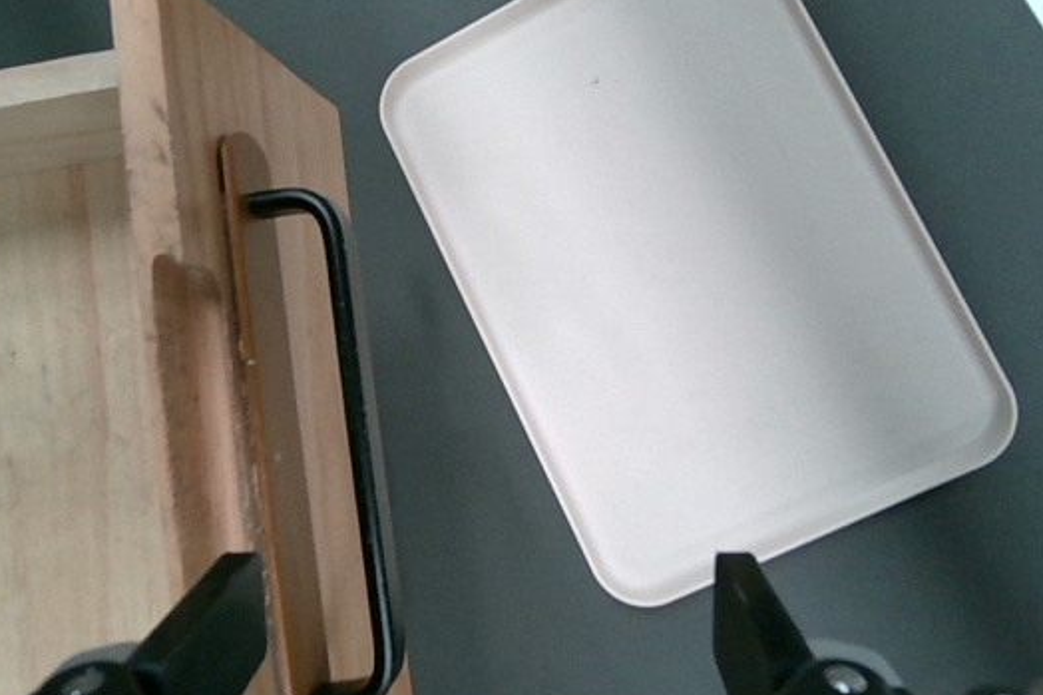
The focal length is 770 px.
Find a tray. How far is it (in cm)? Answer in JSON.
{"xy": [743, 357], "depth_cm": 48.0}
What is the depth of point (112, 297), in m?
0.326
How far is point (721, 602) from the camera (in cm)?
13.2
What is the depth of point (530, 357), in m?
0.499
